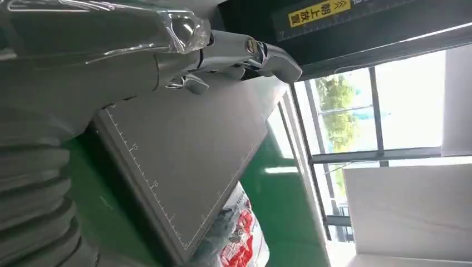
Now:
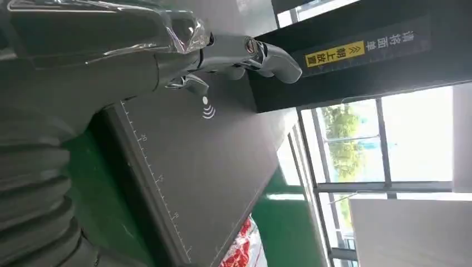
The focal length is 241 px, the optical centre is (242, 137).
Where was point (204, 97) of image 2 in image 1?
hidden
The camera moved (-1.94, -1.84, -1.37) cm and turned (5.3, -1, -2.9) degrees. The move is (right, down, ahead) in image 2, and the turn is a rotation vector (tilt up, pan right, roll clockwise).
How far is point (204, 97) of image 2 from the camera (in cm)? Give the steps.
Same point in image 1: hidden, so can't triangulate
Estimated depth ≈ 40.5 cm
